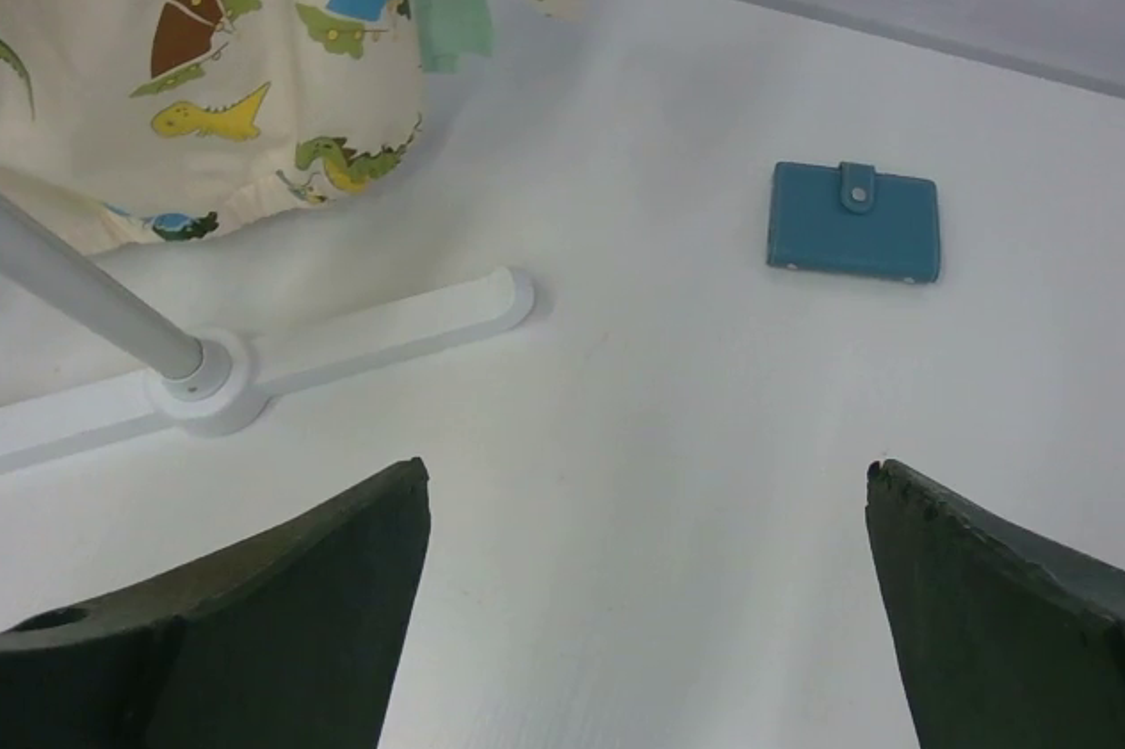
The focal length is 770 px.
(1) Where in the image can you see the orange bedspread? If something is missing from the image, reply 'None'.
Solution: None
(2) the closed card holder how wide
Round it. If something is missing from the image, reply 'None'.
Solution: roughly 10 centimetres
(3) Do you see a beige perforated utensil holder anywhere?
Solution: no
